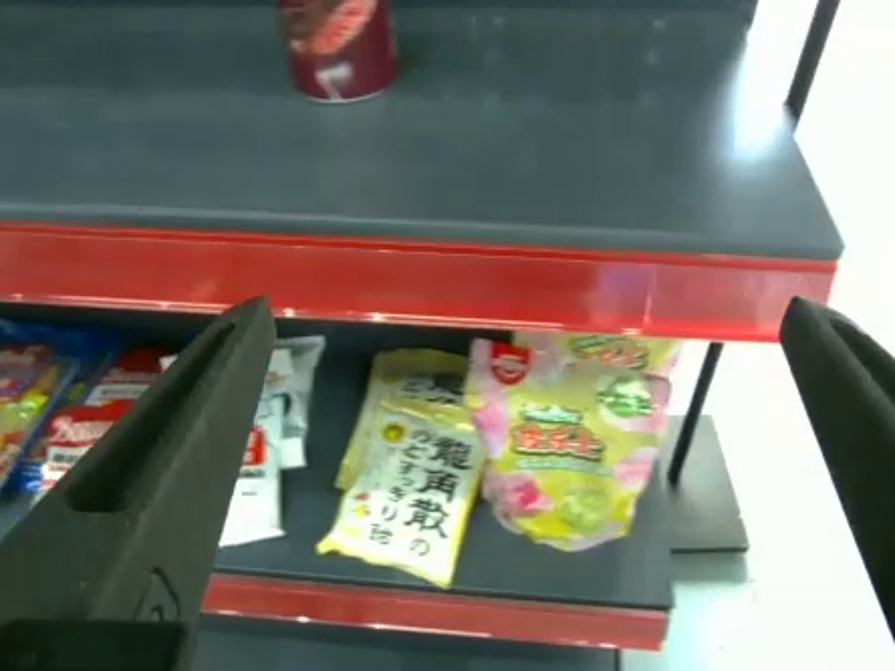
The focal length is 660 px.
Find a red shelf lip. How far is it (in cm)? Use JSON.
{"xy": [434, 262], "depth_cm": 31.4}
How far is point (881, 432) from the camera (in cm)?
9.5
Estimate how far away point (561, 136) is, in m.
0.38
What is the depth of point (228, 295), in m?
0.33
